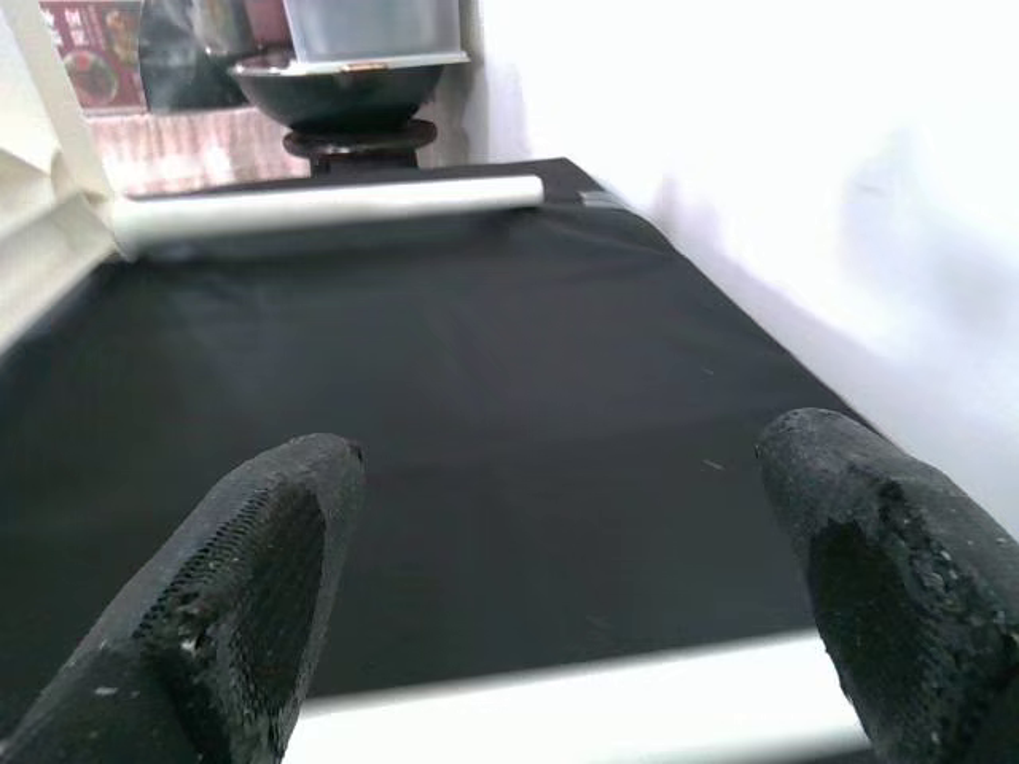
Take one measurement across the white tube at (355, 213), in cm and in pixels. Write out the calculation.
Physical span ≈ 37.4 cm
Edges: (113, 228), (539, 202)
Span in pixels = sqrt((539 - 113)^2 + (228 - 202)^2) = 427 px
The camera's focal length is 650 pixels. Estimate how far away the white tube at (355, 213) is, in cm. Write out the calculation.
Depth = focal length * physical span / span in pixels = 650 * 37.4 / 427 = 56.9 cm
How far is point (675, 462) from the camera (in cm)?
31.8
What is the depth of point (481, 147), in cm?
101.7
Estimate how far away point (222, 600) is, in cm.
6.1
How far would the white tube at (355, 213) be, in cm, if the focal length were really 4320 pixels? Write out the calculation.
Depth = focal length * physical span / span in pixels = 4320 * 37.4 / 427 = 378.4 cm
